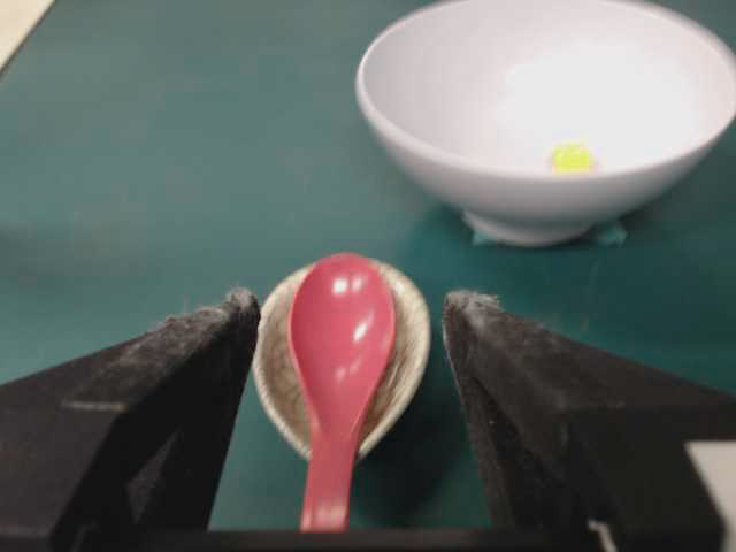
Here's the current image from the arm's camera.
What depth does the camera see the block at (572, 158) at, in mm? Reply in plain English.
Seen from the camera, the block at (572, 158) lies at a depth of 337 millimeters.
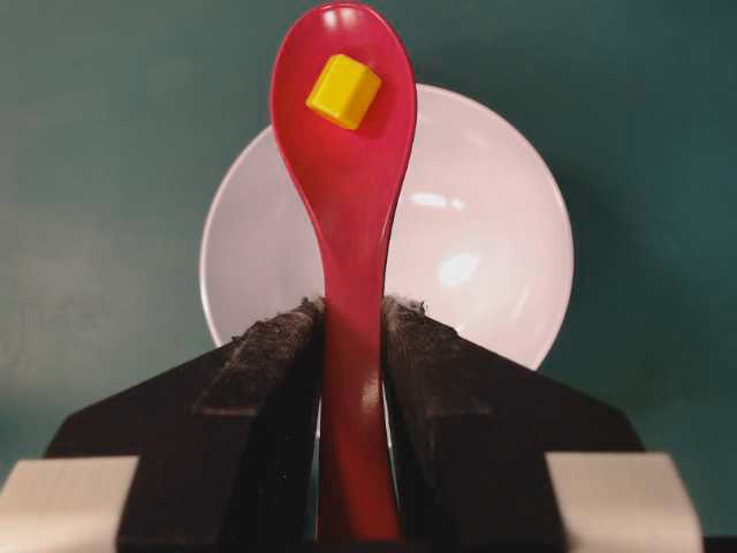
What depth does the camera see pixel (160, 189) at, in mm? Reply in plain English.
Seen from the camera, pixel (160, 189) lies at a depth of 398 millimeters.
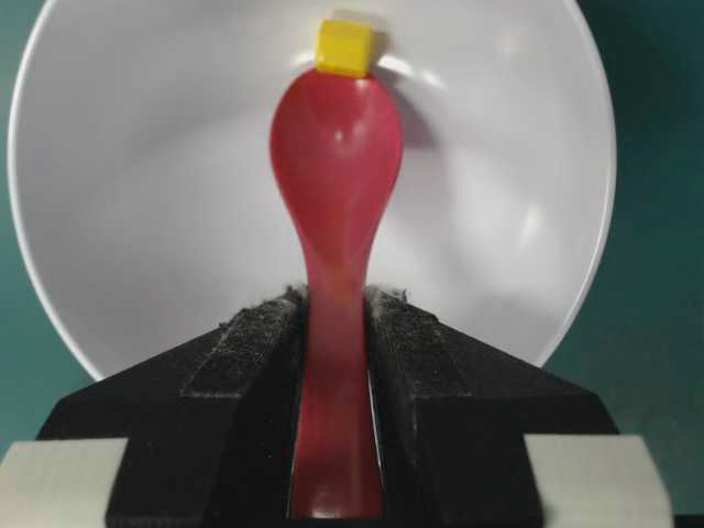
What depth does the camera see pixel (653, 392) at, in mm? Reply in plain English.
Seen from the camera, pixel (653, 392) lies at a depth of 236 millimeters.
